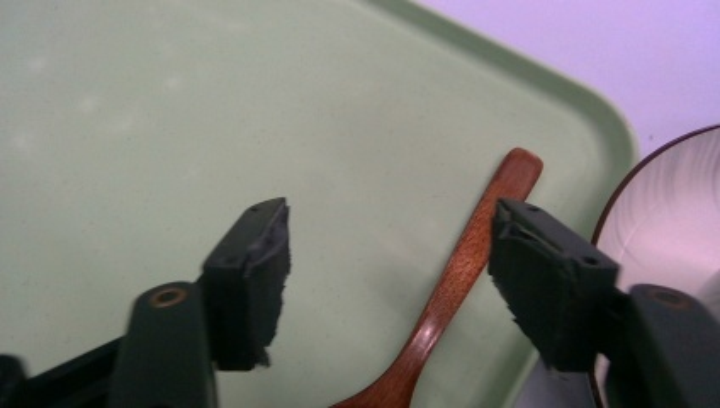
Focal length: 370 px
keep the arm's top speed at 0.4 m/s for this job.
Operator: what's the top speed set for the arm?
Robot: 0.4 m/s
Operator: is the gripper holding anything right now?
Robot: no, nothing
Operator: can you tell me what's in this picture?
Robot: a black gripper is open above a pale green tray with a brown wooden spoon on it, and a dark-rimmed bowl sits off to the right.
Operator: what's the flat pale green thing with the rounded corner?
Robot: a tray
Operator: Estimate the real-world distance between the wooden spoon @ <459, 283> and the spot at <240, 349>. Report lengths in millimetres.
Robot: 89 mm
